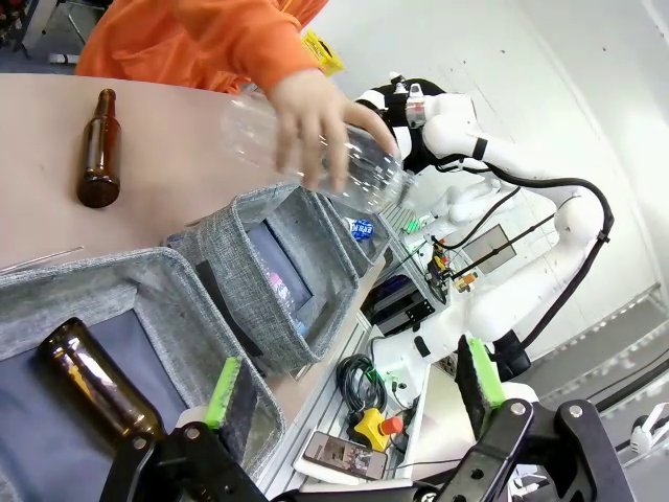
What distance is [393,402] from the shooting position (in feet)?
3.091

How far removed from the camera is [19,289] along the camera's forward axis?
0.208 meters

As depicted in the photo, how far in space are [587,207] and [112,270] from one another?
82.5cm

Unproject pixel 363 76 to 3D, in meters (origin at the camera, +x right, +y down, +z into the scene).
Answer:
(0.255, -1.618, 3.144)

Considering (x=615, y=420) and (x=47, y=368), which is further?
(x=615, y=420)

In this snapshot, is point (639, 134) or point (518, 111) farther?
point (518, 111)

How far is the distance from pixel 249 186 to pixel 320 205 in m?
0.151

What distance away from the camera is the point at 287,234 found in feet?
2.193

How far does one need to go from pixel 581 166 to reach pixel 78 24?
3987 millimetres

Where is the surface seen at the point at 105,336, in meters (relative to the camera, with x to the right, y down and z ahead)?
(-0.222, 0.076, 0.314)

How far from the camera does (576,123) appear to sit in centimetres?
262.3

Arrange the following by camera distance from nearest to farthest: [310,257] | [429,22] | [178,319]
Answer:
1. [178,319]
2. [310,257]
3. [429,22]

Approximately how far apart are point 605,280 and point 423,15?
2883mm

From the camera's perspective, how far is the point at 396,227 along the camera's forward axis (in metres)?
2.162

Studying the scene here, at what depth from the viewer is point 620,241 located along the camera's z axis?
8.858 ft

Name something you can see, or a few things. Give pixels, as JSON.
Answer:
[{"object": "blue can", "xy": [363, 229]}]

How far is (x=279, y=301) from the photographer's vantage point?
0.411 metres

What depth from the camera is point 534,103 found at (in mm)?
2728
